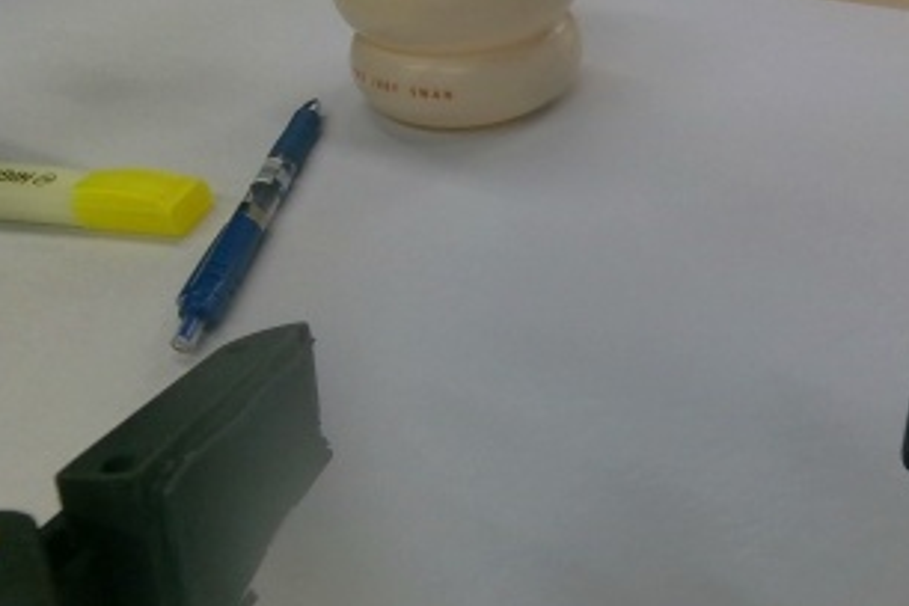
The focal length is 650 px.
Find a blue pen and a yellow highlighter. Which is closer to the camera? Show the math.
Blue pen: at (218, 274), depth ≈ 19.4 cm
Yellow highlighter: at (135, 200), depth ≈ 21.6 cm
Depths: 19.4 < 21.6
Answer: blue pen
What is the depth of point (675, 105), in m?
0.28
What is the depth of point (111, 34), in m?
0.37
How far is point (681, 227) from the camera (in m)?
0.21
